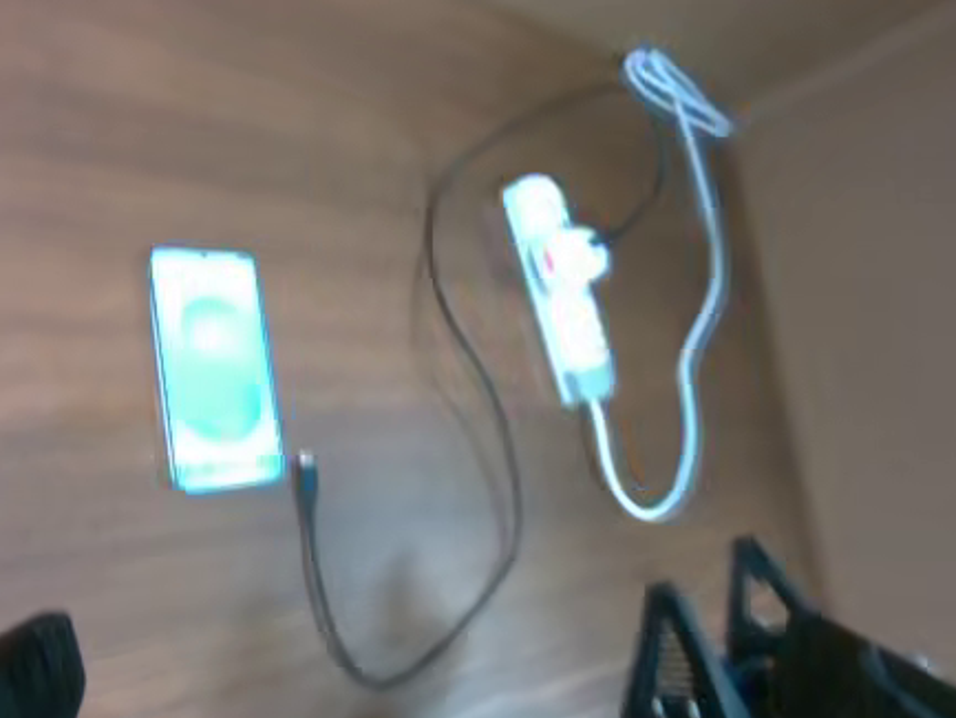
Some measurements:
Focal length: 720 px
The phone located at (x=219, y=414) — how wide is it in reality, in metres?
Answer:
0.070 m
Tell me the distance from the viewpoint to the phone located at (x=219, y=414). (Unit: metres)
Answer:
It's 0.438 m away.
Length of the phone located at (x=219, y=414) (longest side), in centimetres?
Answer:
Somewhere around 15.1 cm.
